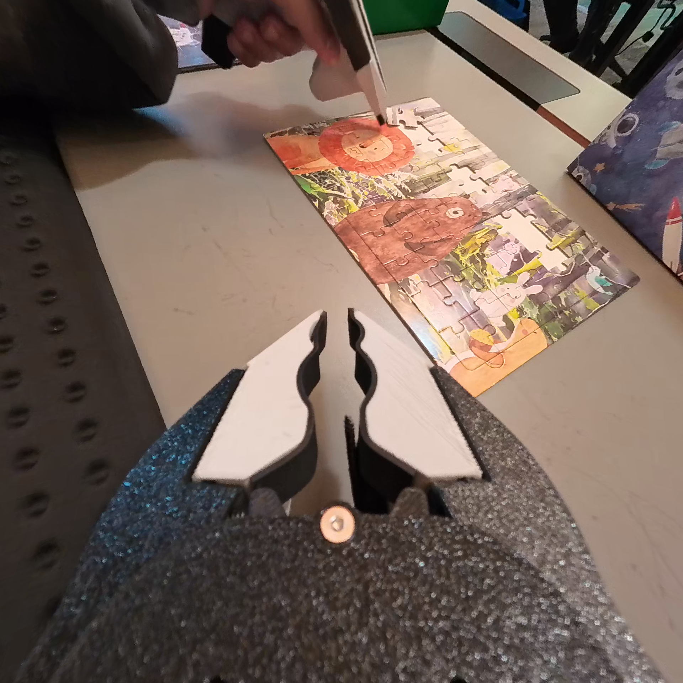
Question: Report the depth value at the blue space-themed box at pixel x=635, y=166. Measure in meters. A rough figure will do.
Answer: 0.26 meters

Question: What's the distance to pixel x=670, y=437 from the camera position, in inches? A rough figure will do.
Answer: 8 inches

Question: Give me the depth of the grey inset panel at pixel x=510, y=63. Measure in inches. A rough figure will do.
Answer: 16 inches

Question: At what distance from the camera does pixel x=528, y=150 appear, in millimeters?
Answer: 320 millimeters

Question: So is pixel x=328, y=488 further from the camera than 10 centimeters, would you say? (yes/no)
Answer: yes

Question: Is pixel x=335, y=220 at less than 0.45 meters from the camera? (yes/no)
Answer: yes

